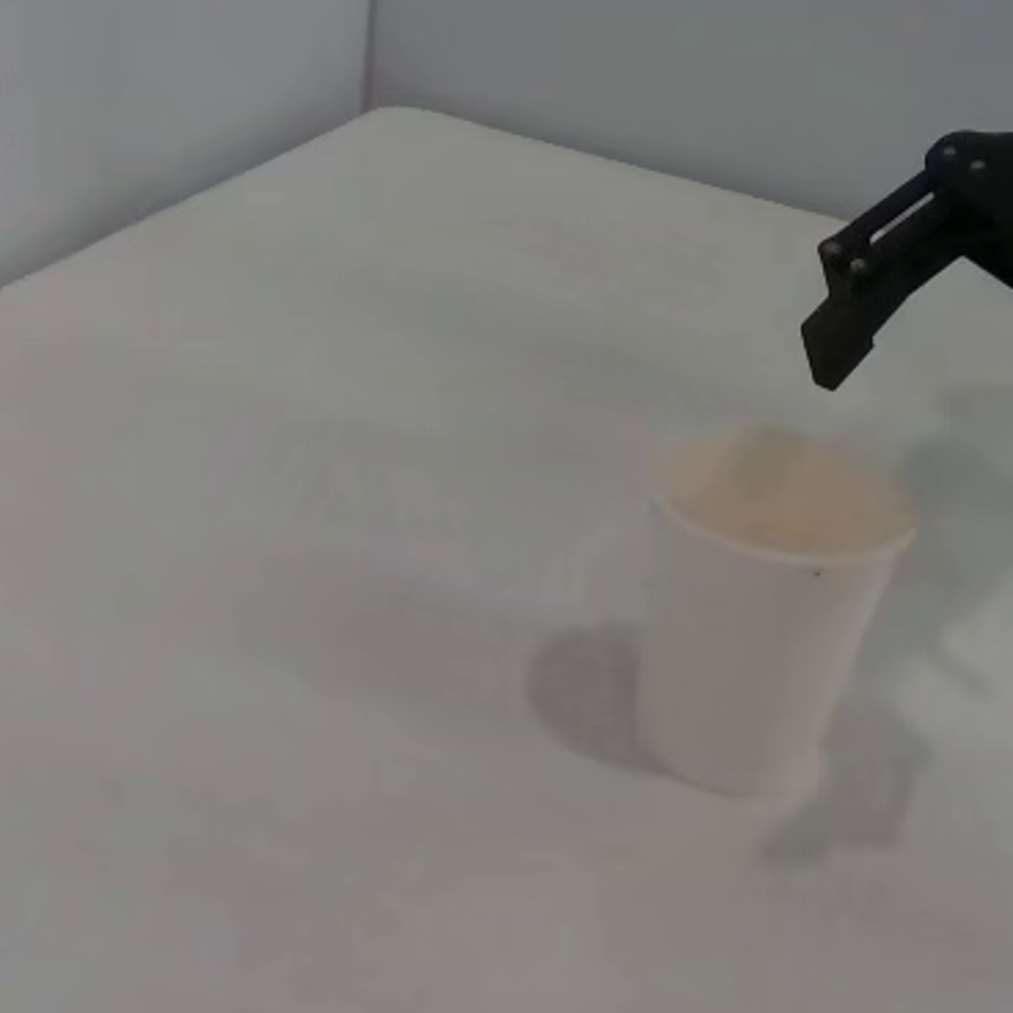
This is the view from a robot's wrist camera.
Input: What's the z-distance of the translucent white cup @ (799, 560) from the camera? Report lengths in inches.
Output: about 16.3 in
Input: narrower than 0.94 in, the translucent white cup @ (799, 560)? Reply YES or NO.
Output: NO
